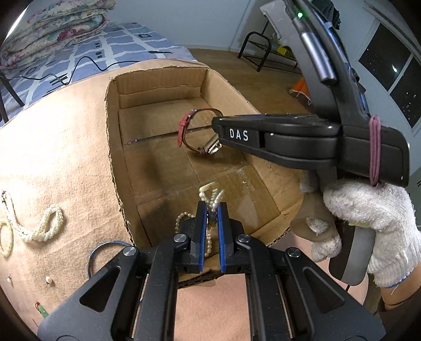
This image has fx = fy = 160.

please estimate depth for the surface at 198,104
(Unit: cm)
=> The surface at 198,104 sits about 26.7 cm away.
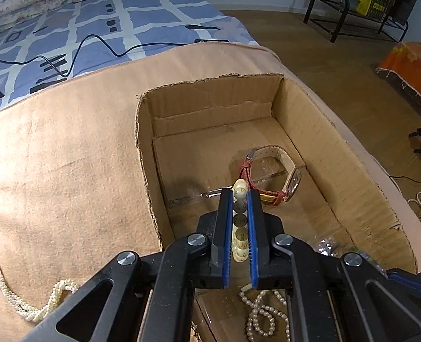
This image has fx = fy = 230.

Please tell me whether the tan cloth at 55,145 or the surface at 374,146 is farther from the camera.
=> The surface at 374,146 is further.
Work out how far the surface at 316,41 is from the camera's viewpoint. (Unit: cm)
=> Looks like 118.3 cm.
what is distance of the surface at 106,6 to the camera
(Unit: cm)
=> Roughly 50.3 cm.
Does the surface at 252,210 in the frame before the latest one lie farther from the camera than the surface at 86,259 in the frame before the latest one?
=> yes
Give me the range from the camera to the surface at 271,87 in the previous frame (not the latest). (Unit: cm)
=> Somewhere near 124.0 cm.
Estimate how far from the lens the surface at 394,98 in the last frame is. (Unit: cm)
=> About 93.7 cm.
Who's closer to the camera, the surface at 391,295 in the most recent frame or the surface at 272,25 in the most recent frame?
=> Should be the surface at 391,295 in the most recent frame.
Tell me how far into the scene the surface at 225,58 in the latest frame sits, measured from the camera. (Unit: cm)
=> 33.7 cm or so.
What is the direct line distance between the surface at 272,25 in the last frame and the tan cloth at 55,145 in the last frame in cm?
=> roughly 151.4 cm
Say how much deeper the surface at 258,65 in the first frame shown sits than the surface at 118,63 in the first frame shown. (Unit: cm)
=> Estimated 107.8 cm.
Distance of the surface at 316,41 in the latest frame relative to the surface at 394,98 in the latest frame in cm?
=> The distance is about 64.2 cm.
